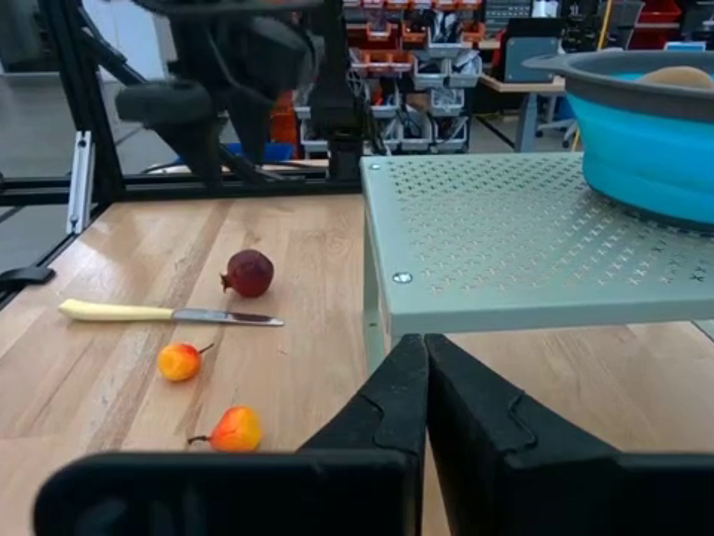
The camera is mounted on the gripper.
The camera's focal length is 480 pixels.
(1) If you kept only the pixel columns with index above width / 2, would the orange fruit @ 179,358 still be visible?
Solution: no
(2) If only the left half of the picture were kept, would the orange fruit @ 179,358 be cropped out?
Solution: no
